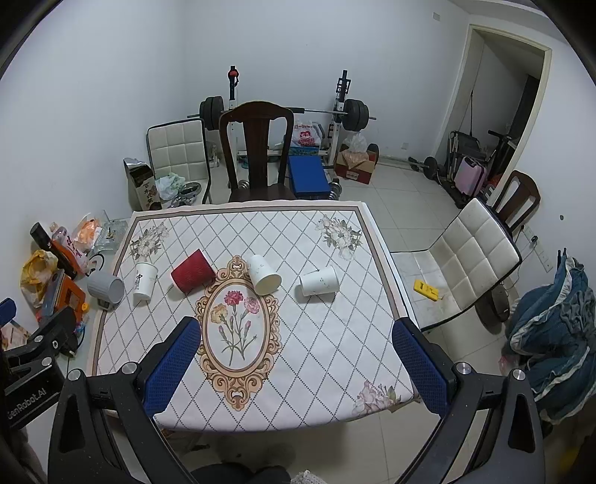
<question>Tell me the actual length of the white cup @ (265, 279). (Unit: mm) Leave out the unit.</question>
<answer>97</answer>
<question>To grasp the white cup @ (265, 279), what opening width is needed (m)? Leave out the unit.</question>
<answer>0.056</answer>
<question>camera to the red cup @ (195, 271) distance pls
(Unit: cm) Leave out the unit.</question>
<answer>53.1</answer>
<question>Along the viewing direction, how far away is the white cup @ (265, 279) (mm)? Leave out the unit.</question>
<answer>536</answer>
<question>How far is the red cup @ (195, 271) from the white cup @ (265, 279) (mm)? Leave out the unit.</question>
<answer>178</answer>
